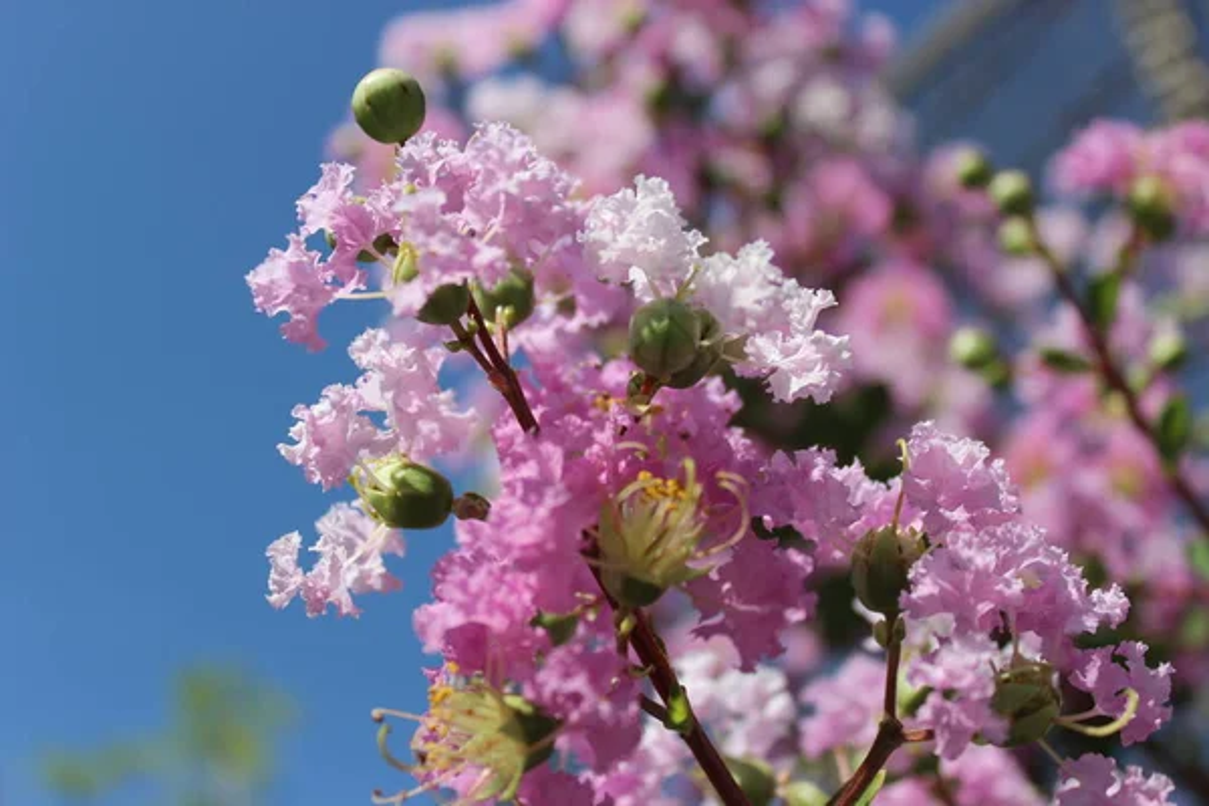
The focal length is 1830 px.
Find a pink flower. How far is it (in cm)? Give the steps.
Location: (335, 563)
Endpoints: (269, 589), (399, 536)
Size in the image = sqrt((399 - 269)^2 + (589 - 536)^2) = 140 px
Physical size ≈ 1.4 cm
Depth = focal length * physical size / size in the image = 1830 * 1.4 / 140 = 18.3 cm
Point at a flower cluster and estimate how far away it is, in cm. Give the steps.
Location: (684, 460)
Endpoints: (353, 105), (1159, 798)
Size in the image = sqrt((1159 - 353)^2 + (798 - 105)^2) = 1063 px
Physical size ≈ 10.5 cm
Depth = focal length * physical size / size in the image = 1830 * 10.5 / 1063 = 18.1 cm
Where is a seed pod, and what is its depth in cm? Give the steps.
Location: (406, 494)
Endpoints: (353, 480), (452, 506)
Size in the image = sqrt((452 - 353)^2 + (506 - 480)^2) = 102 px
Physical size ≈ 1.0 cm
Depth = focal length * physical size / size in the image = 1830 * 1.0 / 102 = 17.9 cm
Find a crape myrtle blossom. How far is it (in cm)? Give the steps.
Location: (718, 289)
Endpoints: (595, 204), (837, 371)
Size in the image = sqrt((837 - 595)^2 + (371 - 204)^2) = 294 px
Physical size ≈ 2.9 cm
Depth = focal length * physical size / size in the image = 1830 * 2.9 / 294 = 18.1 cm
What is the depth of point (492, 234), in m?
0.176
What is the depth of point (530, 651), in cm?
16.9
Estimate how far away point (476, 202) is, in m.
0.176
